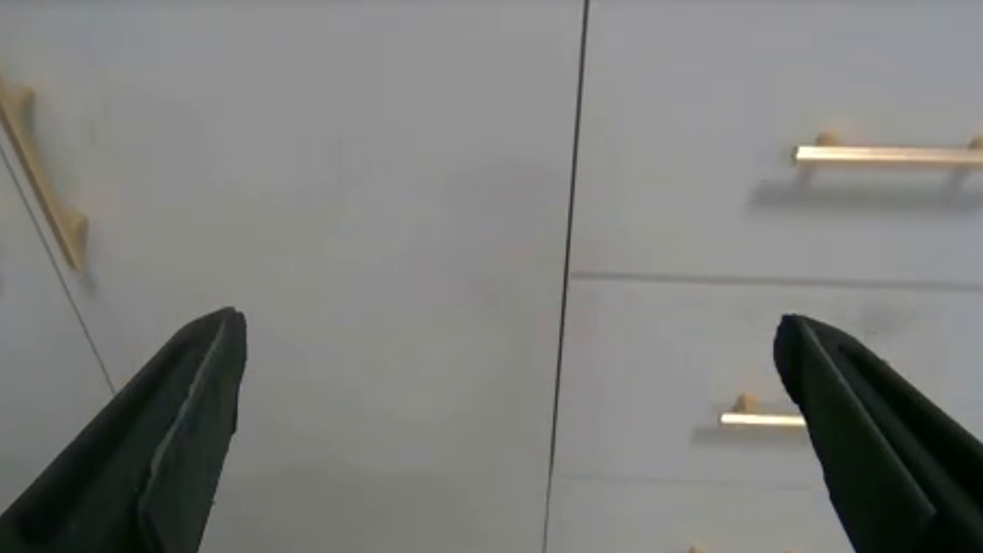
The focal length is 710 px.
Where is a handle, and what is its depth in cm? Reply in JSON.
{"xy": [14, 102], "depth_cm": 45.0}
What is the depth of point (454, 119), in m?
0.44
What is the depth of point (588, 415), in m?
0.60
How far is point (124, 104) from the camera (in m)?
0.45
